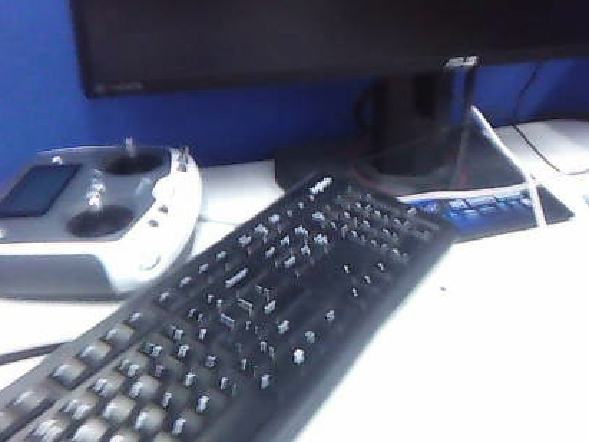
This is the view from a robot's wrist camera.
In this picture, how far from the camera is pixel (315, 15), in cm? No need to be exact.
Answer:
That's 48 cm.
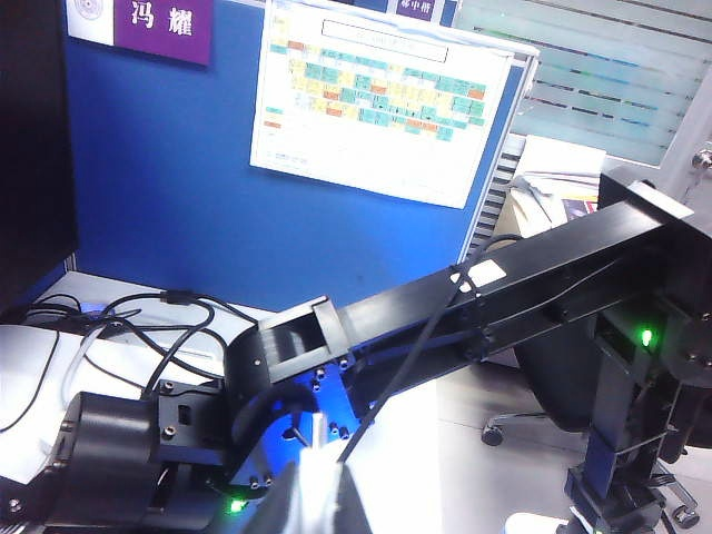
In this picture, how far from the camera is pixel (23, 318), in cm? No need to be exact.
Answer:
That's 67 cm.
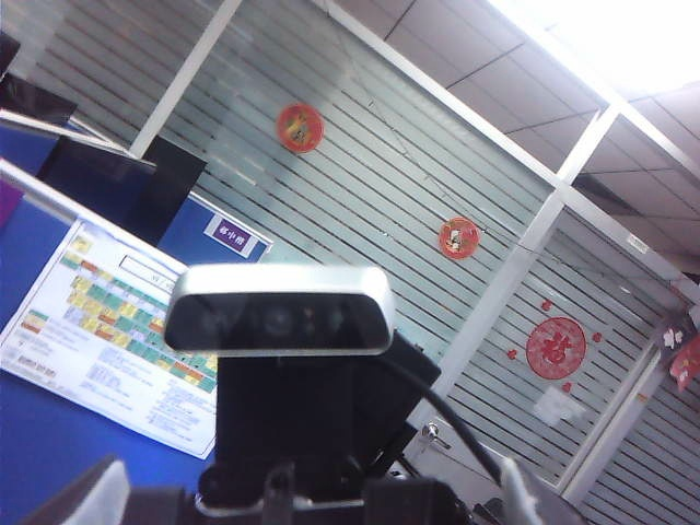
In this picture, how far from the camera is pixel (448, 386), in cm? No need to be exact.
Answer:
That's 200 cm.
